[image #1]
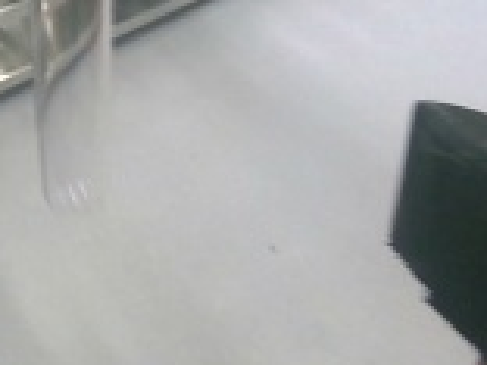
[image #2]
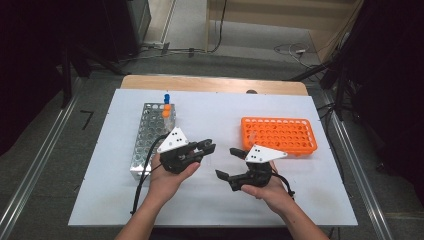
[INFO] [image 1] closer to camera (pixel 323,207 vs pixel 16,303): Pixel 16,303.
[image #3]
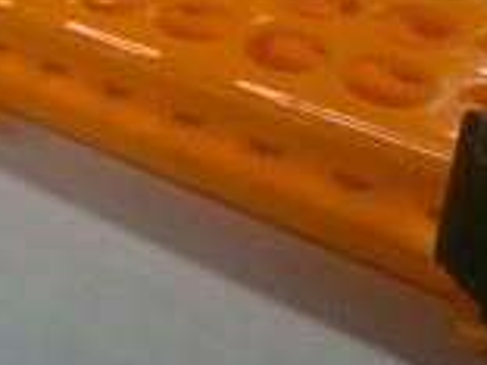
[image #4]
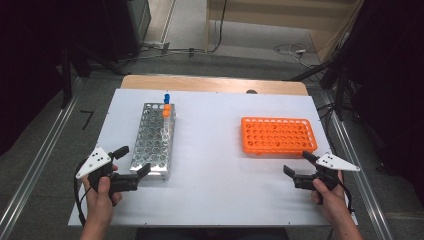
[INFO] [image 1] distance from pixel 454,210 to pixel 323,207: 14.9 centimeters.
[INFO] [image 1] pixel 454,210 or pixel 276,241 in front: Pixel 454,210.
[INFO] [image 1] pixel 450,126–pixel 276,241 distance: 14.0 centimeters.
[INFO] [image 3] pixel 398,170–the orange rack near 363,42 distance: 3.3 centimeters.
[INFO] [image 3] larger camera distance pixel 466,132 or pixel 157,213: Pixel 157,213.
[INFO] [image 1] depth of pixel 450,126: 9.2 centimeters.
